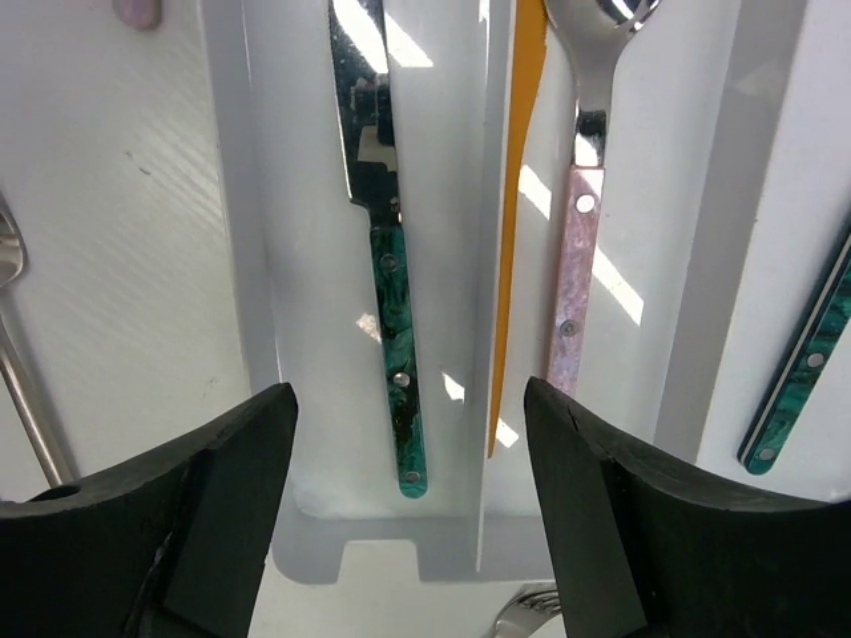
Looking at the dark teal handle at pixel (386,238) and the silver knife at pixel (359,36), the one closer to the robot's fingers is the dark teal handle.
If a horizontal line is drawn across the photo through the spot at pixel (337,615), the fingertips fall above it.
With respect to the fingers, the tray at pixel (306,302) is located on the left.
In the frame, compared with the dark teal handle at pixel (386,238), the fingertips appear lower.
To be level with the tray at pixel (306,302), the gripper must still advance 5 cm.
